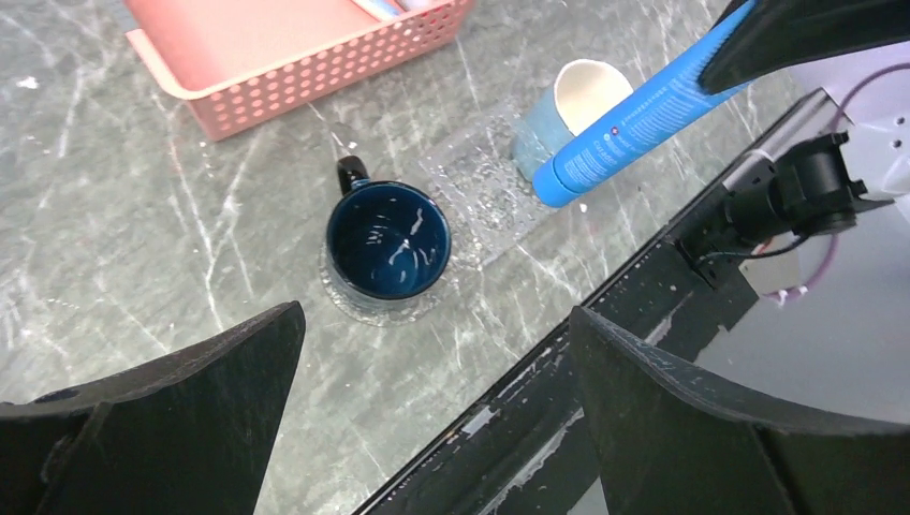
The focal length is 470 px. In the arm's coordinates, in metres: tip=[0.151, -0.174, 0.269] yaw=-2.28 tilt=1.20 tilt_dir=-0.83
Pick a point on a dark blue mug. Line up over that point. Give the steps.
Dark blue mug: pixel (386, 231)
Spot straight below the gripper: (354, 367)
Gap right in the image: about 0.017 m
Gap up in the image: about 0.115 m
Image right, in the arm's axes = (cos(yaw), sin(yaw)) = (cos(-2.28), sin(-2.28)) = (-0.651, -0.759)
Image up, in the arm's axes = (-sin(yaw), cos(yaw)) = (0.759, -0.651)
Move = gap right * image right + gap up * image up = 0.017 * (-0.651, -0.759) + 0.115 * (0.759, -0.651) = (0.076, -0.088) m
New position = tip + move = (0.151, -0.174) + (0.076, -0.088) = (0.227, -0.262) m
Length of the move = sqrt(0.076^2 + (-0.088)^2) = 0.116 m
Lined up before the move (within 0.02 m)? 0.116 >= 0.02, so no
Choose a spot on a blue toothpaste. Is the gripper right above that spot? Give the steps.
Blue toothpaste: pixel (671, 101)
Spot straight below the gripper: (354, 367)
Gap right in the image: about 0.106 m
Gap up in the image: about 0.101 m
Image right, in the arm's axes = (cos(yaw), sin(yaw)) = (cos(-2.28), sin(-2.28)) = (-0.651, -0.759)
Image up, in the arm's axes = (-sin(yaw), cos(yaw)) = (0.759, -0.651)
Move = gap right * image right + gap up * image up = 0.106 * (-0.651, -0.759) + 0.101 * (0.759, -0.651) = (0.008, -0.146) m
New position = tip + move = (0.151, -0.174) + (0.008, -0.146) = (0.159, -0.320) m
Length of the move = sqrt(0.008^2 + (-0.146)^2) = 0.146 m
Lined up (within 0.02 m)? 0.146 >= 0.02, so no
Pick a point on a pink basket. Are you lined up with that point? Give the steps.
Pink basket: pixel (241, 79)
Spot straight below the gripper: (354, 367)
Gap right in the image: about -0.104 m
Gap up in the image: about 0.197 m
Image right, in the arm's axes = (cos(yaw), sin(yaw)) = (cos(-2.28), sin(-2.28)) = (-0.651, -0.759)
Image up, in the arm's axes = (-sin(yaw), cos(yaw)) = (0.759, -0.651)
Move = gap right * image right + gap up * image up = -0.104 * (-0.651, -0.759) + 0.197 * (0.759, -0.651) = (0.217, -0.049) m
New position = tip + move = (0.151, -0.174) + (0.217, -0.049) = (0.368, -0.223) m
Length of the move = sqrt(0.217^2 + (-0.049)^2) = 0.222 m
Lined up (within 0.02 m)? 0.222 >= 0.02, so no
